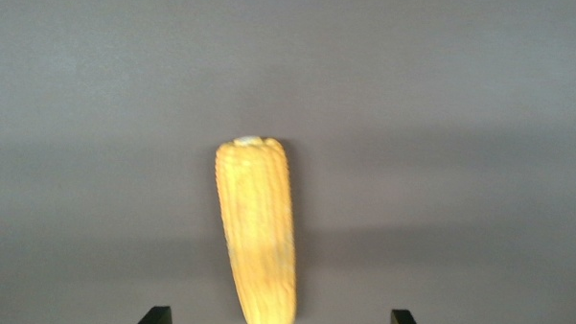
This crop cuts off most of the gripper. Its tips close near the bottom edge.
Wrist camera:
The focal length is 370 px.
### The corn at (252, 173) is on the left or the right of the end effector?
Left

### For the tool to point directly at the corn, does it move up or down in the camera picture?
Up

